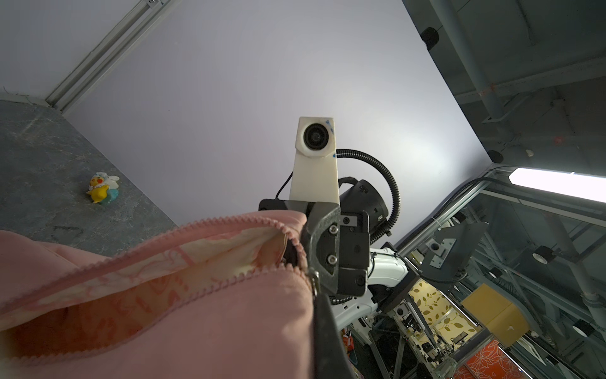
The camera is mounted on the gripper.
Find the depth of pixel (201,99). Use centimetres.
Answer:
62.1 cm
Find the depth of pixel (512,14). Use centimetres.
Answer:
198.6 cm
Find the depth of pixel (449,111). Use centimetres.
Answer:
71.8 cm
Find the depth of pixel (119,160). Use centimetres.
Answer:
61.7 cm
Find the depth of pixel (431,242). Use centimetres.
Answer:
77.3 cm
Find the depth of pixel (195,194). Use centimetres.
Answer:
66.9 cm
